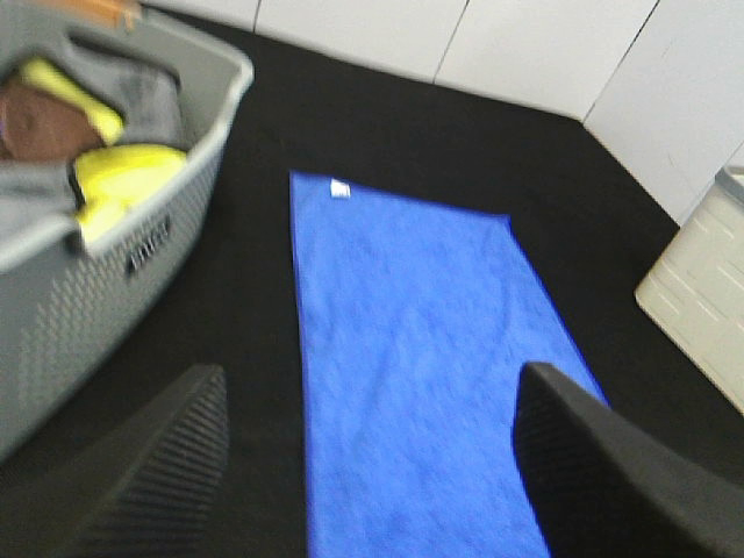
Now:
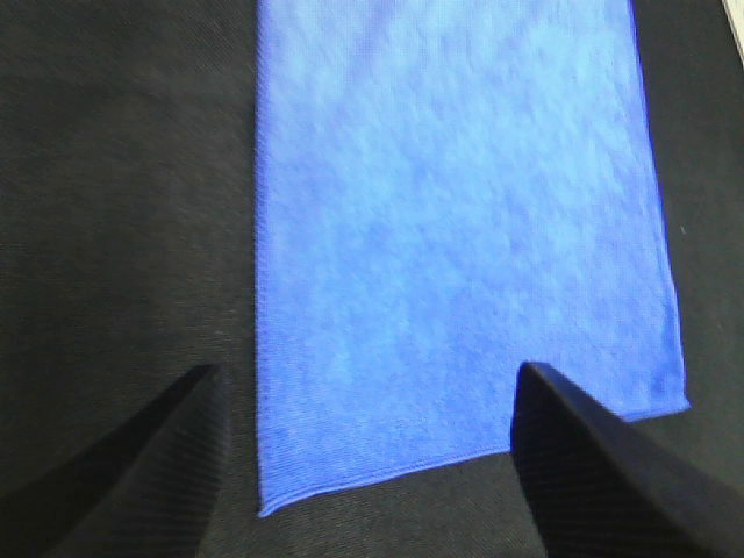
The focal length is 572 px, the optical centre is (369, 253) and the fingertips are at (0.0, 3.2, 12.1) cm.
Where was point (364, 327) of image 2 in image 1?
out of view
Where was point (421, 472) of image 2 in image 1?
out of view
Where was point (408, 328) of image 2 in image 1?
out of view
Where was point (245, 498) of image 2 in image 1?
out of view
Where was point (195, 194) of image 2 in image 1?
[267, 502]
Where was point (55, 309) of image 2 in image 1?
out of view
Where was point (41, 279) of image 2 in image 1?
out of view
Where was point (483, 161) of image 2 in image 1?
[475, 460]
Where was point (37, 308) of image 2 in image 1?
out of view
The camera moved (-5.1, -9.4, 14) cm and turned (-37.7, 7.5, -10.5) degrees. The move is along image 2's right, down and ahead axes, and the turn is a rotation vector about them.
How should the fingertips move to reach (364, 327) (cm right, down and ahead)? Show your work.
Match in image 1: out of view, so can't triangulate
Depth ≈ 29.0 cm
Right of the camera = (x − centre x) × depth / focal length = (364 − 369) × 29.0 / 572 = -0.3 cm
Down from the camera = (y − centre y) × depth / focal length = (327 − 253) × 29.0 / 572 = 3.8 cm
From the fingertips = (right, down, depth) − fingertips = (-0.3, 3.8, 29.0) − (0.0, 3.2, 12.1) = (-0.3, 0.6, 16.9) cm
Between the fingers? no
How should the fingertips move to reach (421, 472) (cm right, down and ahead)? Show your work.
Match in image 1: out of view, so can't triangulate
Depth ≈ 29.4 cm
Right of the camera = (x − centre x) × depth / focal length = (421 − 369) × 29.4 / 572 = 2.7 cm
Down from the camera = (y − centre y) × depth / focal length = (472 − 253) × 29.4 / 572 = 11.3 cm
From the fingertips = (right, down, depth) − fingertips = (2.7, 11.3, 29.4) − (0.0, 3.2, 12.1) = (2.7, 8.1, 17.3) cm
Between the fingers? no
